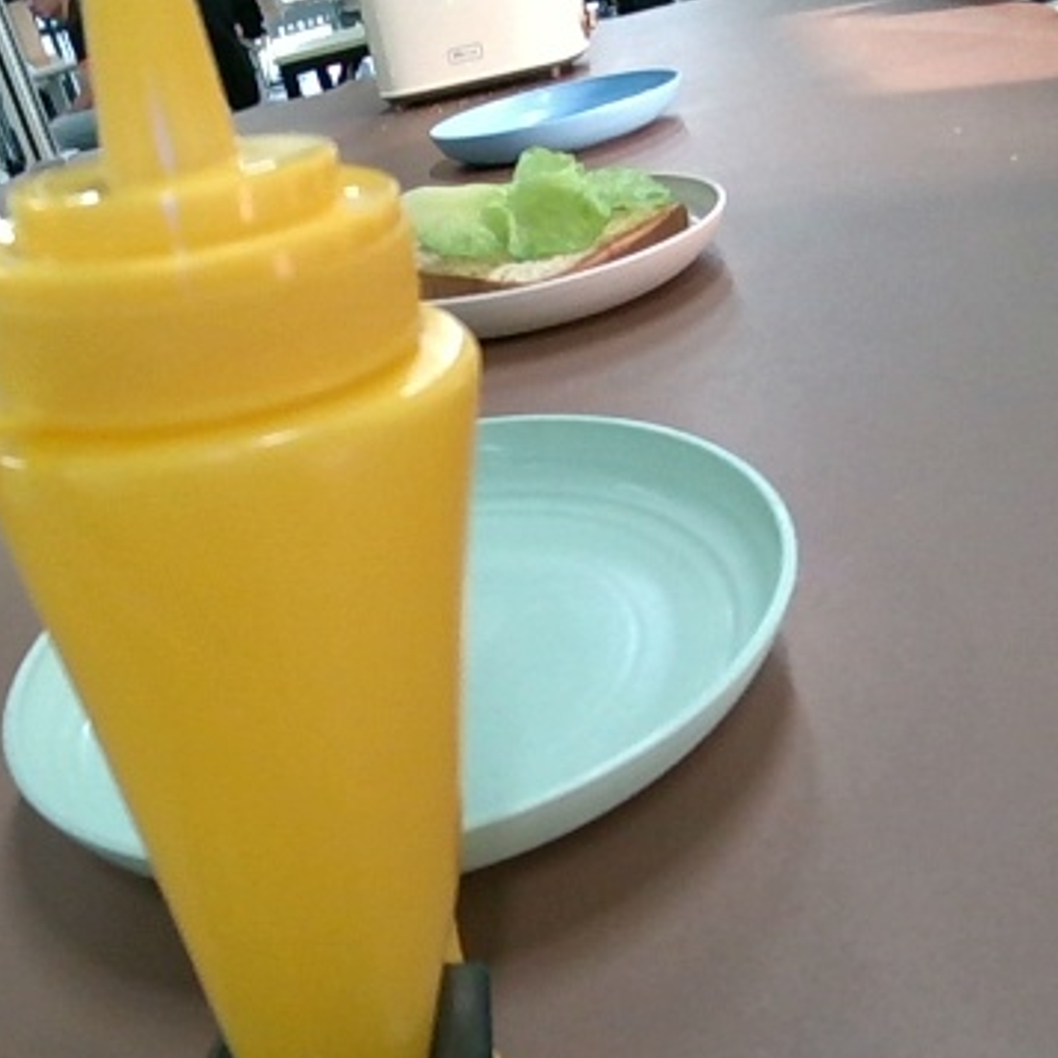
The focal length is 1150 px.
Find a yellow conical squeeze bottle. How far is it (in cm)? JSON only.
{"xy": [226, 490], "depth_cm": 8.5}
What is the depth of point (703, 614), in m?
0.279
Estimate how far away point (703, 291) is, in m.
0.508
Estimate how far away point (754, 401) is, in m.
0.401
